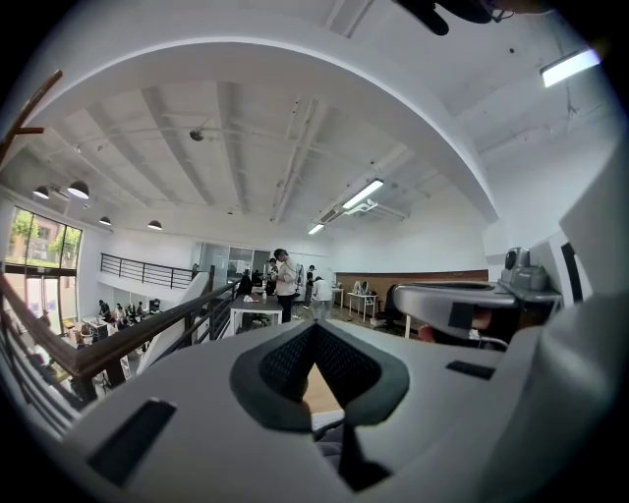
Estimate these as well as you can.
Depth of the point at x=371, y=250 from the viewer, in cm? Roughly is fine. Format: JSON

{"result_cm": 427}

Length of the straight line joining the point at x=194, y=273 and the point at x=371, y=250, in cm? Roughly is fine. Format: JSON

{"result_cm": 633}

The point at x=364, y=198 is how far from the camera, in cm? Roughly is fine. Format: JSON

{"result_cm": 308}

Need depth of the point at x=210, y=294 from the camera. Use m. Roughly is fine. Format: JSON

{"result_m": 1.33}

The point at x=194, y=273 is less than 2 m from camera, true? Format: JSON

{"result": false}

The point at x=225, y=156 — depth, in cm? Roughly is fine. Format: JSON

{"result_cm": 239}

